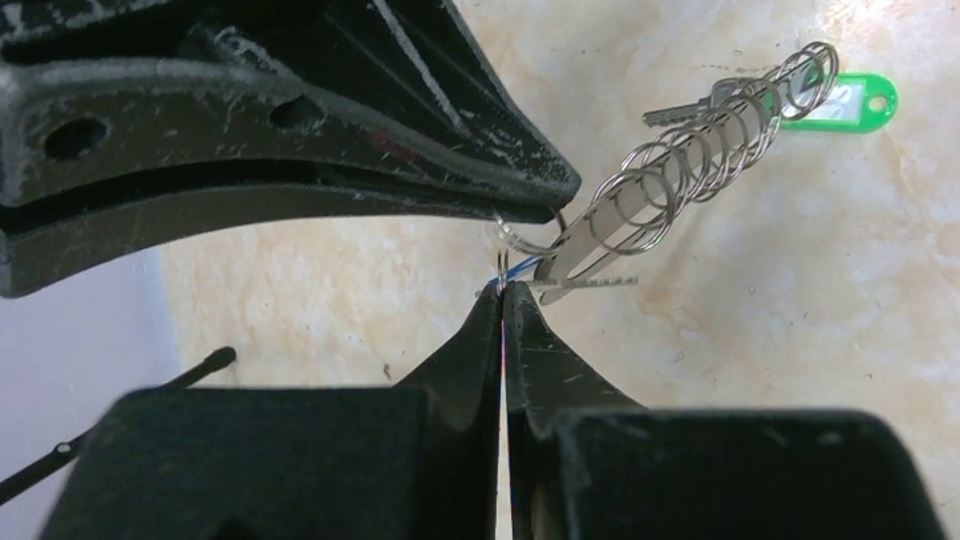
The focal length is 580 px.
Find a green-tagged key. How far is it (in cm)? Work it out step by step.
Location: (859, 108)
Edge pixels: (839, 74), (839, 130)
Span in pixels = 130 - 74 = 56 px
Physical span ≈ 2.2 cm
Depth = focal length × physical span / span in pixels = 580 × 2.2 / 56 = 22.8 cm
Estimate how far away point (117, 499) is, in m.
0.030
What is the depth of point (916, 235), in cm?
21.0
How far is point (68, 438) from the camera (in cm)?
53.4
